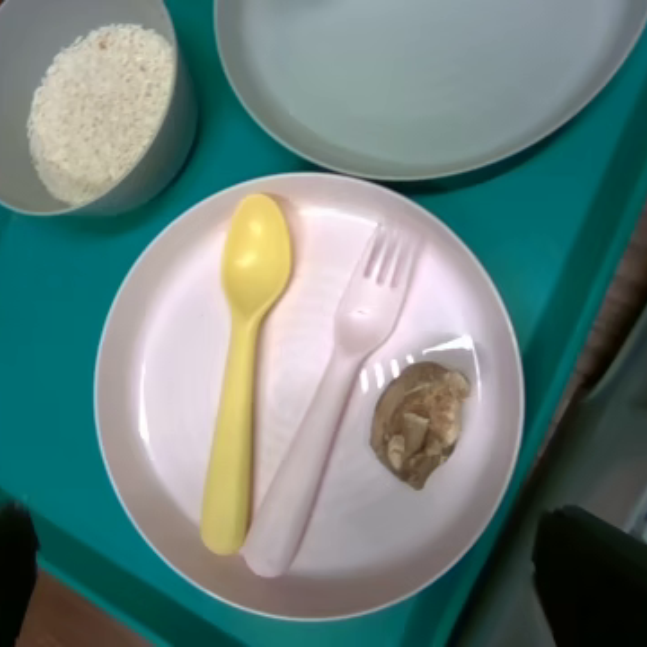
The arm's lateral step to align the jaws with the bowl at pixel [31, 29] is 0.129 metres left.
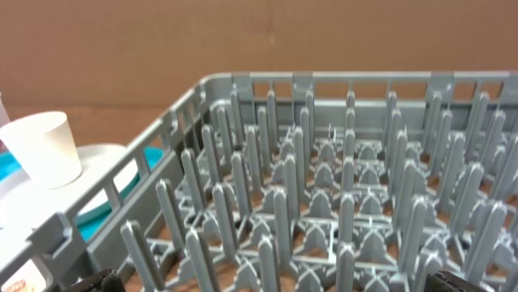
The arm's lateral step to align the jaws with the white cup at pixel [36, 137] is 0.292 metres left.
